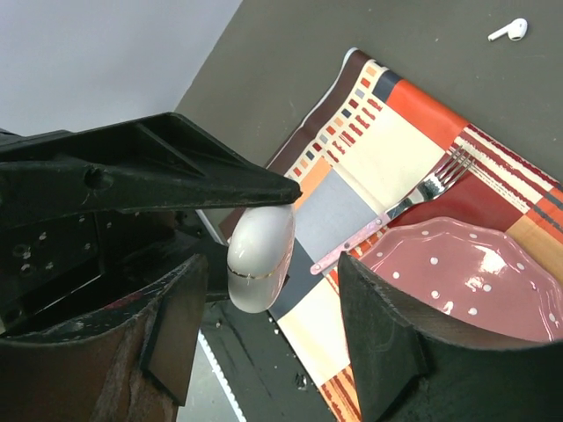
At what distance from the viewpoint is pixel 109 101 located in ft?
2.07

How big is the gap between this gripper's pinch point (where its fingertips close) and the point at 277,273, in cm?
0.8

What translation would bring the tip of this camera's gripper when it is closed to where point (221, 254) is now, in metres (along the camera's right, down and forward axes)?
(-0.029, 0.002, 0.041)

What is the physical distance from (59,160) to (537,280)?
343 mm

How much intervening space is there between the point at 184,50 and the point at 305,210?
0.41m

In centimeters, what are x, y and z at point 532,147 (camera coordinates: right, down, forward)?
(23.1, -6.1, 31.3)

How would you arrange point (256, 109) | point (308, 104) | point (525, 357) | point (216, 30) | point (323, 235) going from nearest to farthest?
point (525, 357), point (323, 235), point (308, 104), point (256, 109), point (216, 30)

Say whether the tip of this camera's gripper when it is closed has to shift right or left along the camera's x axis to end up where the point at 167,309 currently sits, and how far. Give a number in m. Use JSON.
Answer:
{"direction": "left", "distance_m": 0.026}

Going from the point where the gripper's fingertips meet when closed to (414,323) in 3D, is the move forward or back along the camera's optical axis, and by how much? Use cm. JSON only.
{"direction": "back", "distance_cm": 7.2}

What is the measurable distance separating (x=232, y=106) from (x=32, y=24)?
1.005 ft

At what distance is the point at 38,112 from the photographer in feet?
1.90

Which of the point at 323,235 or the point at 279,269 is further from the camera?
the point at 323,235

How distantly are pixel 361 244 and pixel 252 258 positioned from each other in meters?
0.28

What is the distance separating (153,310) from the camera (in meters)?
0.09

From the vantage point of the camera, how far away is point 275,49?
521 mm

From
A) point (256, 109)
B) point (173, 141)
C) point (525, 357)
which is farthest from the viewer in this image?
point (256, 109)

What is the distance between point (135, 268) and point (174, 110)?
549mm

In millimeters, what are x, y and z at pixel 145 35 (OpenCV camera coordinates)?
(-232, -305, 584)

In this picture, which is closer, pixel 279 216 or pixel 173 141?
pixel 279 216

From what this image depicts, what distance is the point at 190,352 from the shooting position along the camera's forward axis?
11.6cm

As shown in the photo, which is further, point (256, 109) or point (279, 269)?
point (256, 109)

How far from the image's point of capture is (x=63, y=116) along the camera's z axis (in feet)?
1.99

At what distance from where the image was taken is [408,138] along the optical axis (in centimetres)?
37.7

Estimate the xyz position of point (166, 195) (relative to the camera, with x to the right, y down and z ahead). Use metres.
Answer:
(-0.045, -0.007, 0.135)

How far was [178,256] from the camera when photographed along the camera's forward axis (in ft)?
0.61

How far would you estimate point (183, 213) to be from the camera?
561 millimetres

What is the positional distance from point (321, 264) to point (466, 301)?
161 mm
